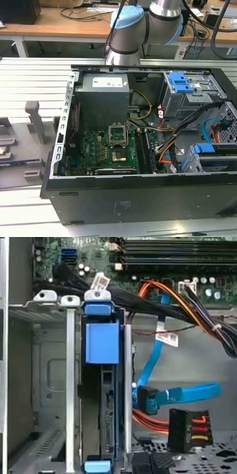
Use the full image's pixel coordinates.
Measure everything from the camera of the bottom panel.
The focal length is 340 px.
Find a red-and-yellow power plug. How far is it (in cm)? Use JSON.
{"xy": [188, 429], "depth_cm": 19.4}
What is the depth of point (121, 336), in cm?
23.2
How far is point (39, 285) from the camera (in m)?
0.326
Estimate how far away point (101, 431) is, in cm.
22.3
